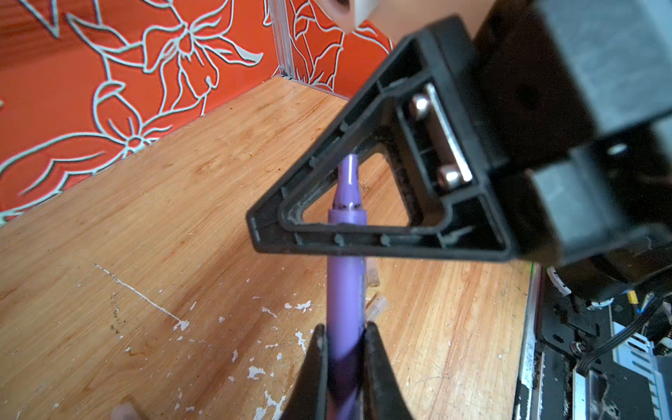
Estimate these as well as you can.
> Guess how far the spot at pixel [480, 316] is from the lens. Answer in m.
0.290 meters
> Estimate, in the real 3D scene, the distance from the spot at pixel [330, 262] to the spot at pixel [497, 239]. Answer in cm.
5.1 centimeters
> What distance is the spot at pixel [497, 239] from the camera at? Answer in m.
0.063 meters
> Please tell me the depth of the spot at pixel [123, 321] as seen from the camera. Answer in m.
0.285 meters
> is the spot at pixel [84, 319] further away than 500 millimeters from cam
no
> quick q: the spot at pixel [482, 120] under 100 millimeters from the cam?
yes
